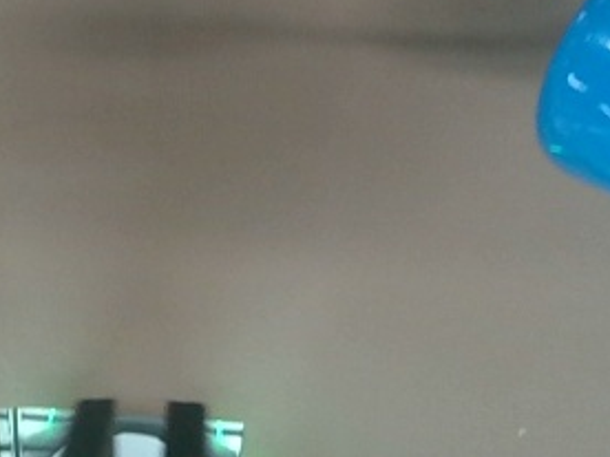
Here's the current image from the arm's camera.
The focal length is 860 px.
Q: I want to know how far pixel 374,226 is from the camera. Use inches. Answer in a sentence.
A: Pixel 374,226 lies at roughly 22.9 inches from the camera.
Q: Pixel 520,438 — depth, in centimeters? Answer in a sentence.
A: The distance between the lens and pixel 520,438 is 71.6 centimeters.
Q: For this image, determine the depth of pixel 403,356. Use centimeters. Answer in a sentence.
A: The camera sees pixel 403,356 at a depth of 65.5 centimeters.
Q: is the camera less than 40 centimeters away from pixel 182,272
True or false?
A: false
